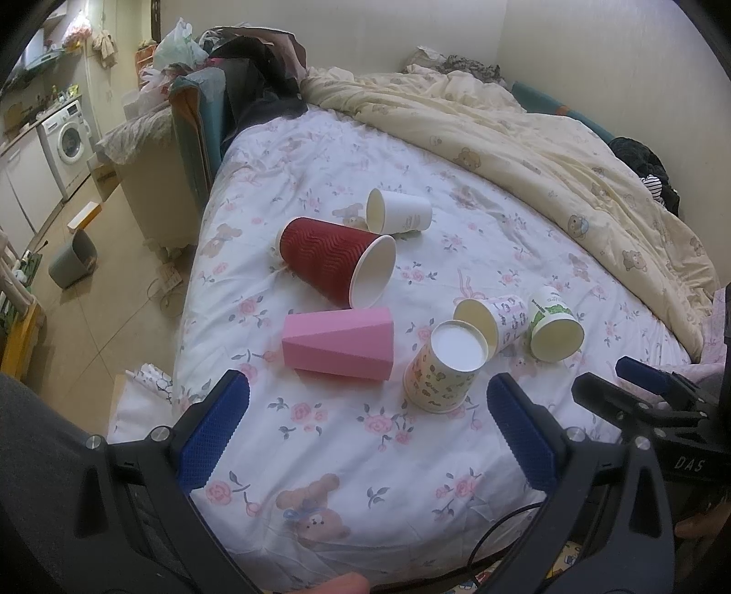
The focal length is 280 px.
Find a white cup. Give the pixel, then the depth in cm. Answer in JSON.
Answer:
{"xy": [400, 216], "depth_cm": 37.2}

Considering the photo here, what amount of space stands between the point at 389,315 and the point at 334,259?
80mm

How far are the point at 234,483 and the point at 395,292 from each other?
0.895 ft

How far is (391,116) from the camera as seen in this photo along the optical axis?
0.64m

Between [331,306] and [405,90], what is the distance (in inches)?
44.12

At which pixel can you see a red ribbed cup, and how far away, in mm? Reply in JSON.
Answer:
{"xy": [336, 263], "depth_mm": 276}

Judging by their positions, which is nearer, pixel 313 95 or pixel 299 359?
pixel 299 359

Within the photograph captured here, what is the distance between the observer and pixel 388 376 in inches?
9.68

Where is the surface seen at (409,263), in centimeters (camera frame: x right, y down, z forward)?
(5.7, -4.1, 38.2)

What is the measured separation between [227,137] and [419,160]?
44.8 cm

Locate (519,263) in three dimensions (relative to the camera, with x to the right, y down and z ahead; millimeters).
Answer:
(251, -49, 416)

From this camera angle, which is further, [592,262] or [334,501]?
[592,262]

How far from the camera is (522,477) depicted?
0.651 feet

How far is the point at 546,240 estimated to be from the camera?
45.0 cm

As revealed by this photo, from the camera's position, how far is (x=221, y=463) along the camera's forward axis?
0.17 meters

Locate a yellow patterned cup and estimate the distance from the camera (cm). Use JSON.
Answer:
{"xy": [441, 373], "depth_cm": 21.6}

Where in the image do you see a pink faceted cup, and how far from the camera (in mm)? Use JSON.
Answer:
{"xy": [341, 343], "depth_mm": 231}

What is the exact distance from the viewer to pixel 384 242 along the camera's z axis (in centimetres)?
28.8

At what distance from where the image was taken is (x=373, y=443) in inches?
8.63

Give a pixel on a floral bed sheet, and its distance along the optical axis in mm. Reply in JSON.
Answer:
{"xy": [347, 439], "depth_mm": 219}

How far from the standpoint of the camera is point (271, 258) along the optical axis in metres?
0.34

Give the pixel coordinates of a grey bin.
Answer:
(73, 261)

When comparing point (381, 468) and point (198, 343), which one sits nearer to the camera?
point (381, 468)
